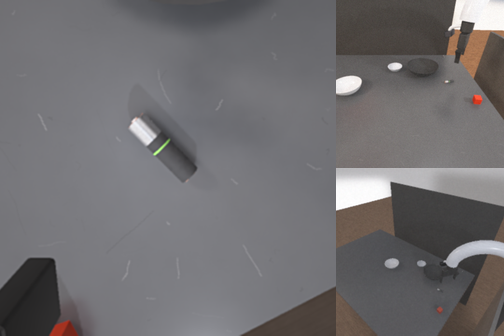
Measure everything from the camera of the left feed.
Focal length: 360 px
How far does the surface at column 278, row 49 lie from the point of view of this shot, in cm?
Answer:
21.8 centimeters
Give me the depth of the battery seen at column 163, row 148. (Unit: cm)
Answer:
22.5 centimeters
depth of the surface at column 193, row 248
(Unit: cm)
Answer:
25.6 centimeters
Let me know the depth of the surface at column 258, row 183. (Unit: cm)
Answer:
24.0 centimeters
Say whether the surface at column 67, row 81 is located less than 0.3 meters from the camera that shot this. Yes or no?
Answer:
yes
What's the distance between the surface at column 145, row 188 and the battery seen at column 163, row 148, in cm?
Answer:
3.7 centimeters
